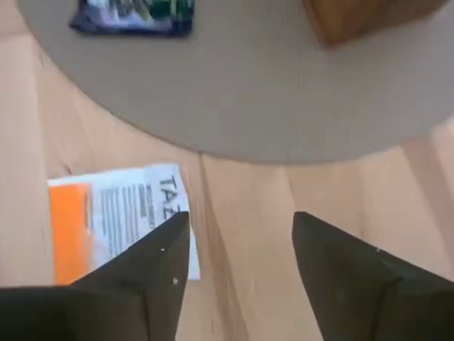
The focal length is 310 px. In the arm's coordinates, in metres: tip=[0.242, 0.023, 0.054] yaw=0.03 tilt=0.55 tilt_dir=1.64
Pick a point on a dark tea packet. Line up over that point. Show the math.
Dark tea packet: pixel (106, 17)
Going straight down, the gripper lands at: (238, 225)
Offset right in the picture ≈ -0.081 m
Offset up in the picture ≈ 0.128 m
Picture right, in the arm's axes = (cos(yaw), sin(yaw)) = (cos(0.03), sin(0.03)) = (1.000, 0.030)
Picture up, in the arm's axes = (-sin(yaw), cos(yaw)) = (-0.030, 1.000)
Move = offset right × picture right + offset up × picture up = -0.081 × (1.000, 0.030) + 0.128 × (-0.030, 1.000) = (-0.085, 0.126) m
Target = tip + move = (0.242, 0.023) + (-0.085, 0.126) = (0.157, 0.149) m
Length of the move = √((-0.085)² + 0.126²) = 0.152 m
Lined up to begin with (within 0.02 m)? 0.152 ≥ 0.02, so no
